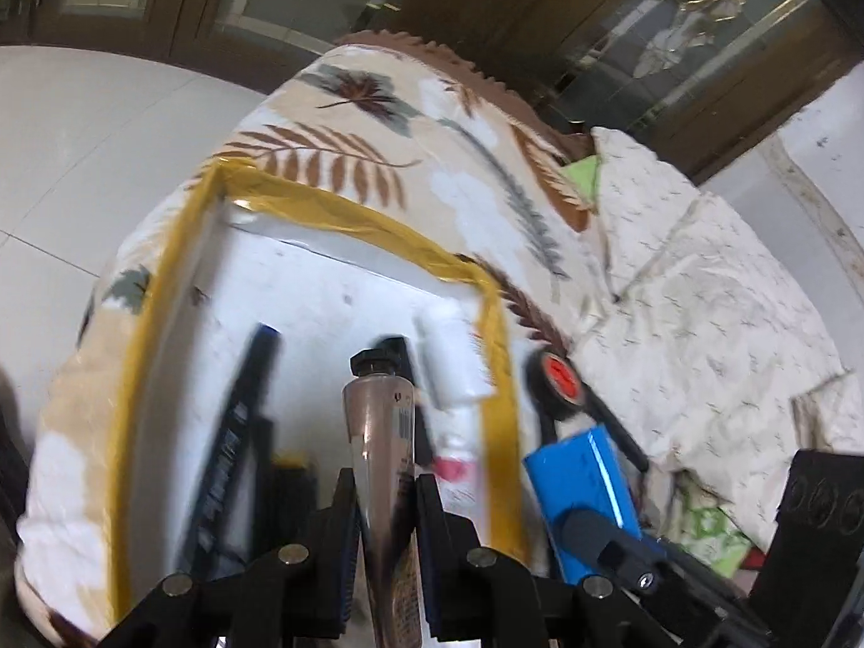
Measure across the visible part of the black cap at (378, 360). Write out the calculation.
True size ≈ 1.6 cm
Edges: (350, 362), (398, 360)
Size in the image = √((398 − 350)² + (362 − 360)²) = 48 px
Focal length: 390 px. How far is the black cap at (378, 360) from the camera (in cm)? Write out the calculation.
Distance = focal length × true size ÷ size in the image = 390 × 1.6 ÷ 48 = 13.0 cm
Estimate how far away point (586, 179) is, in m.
0.467
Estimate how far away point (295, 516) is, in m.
0.154
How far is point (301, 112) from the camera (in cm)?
27.0
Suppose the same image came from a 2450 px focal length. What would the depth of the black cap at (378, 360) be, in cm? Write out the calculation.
Distance = focal length × true size ÷ size in the image = 2450 × 1.6 ÷ 48 = 81.7 cm
